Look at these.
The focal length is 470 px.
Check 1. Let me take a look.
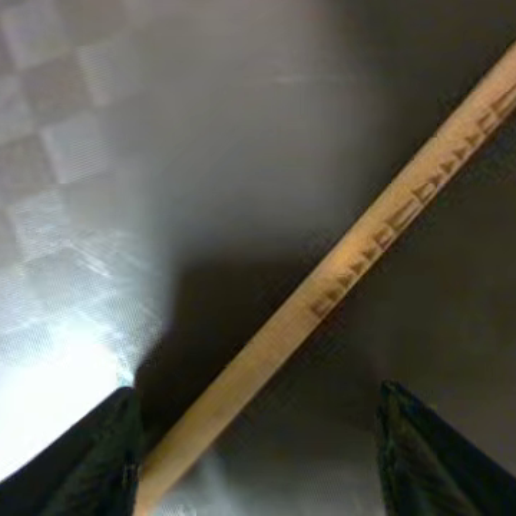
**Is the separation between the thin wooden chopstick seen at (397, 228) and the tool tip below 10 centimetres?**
yes

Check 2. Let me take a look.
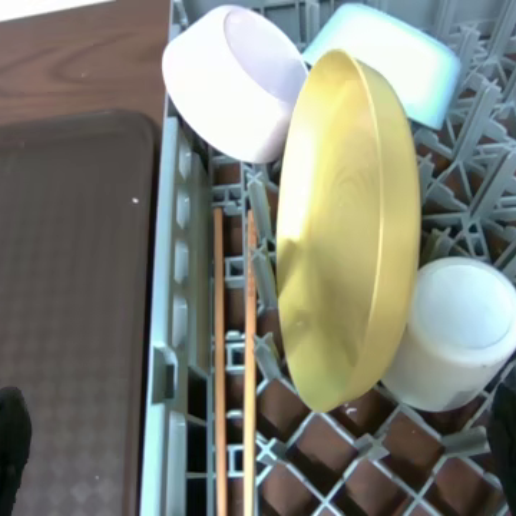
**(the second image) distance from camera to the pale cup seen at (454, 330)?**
22.3 centimetres

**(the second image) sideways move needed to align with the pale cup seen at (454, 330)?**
right: 9.8 centimetres

